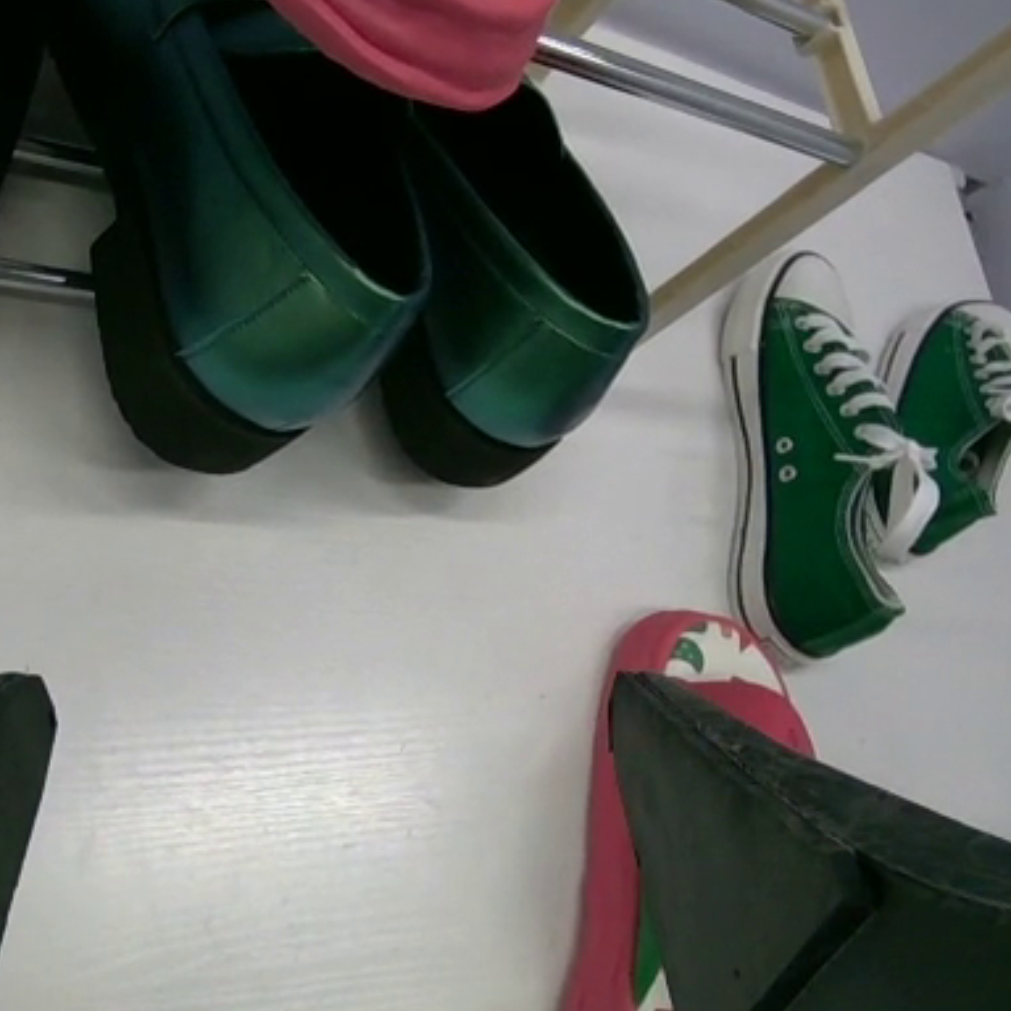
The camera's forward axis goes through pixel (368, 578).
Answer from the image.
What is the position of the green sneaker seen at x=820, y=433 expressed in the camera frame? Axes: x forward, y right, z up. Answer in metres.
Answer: 0.533, 0.235, 0.076
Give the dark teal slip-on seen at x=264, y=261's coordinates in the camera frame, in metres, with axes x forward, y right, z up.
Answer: 0.311, -0.031, 0.096
